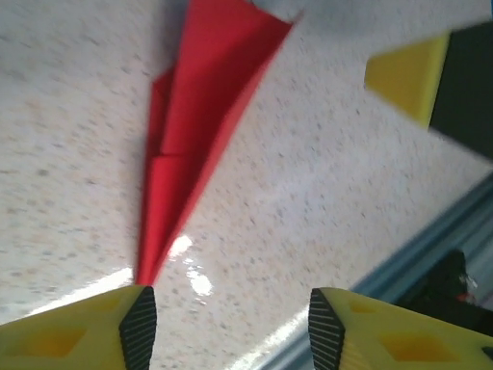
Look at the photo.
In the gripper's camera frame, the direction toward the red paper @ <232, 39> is up.
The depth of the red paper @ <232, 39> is 237 mm.
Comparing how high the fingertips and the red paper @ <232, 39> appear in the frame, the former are lower.
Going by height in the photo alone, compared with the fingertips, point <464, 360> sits lower.
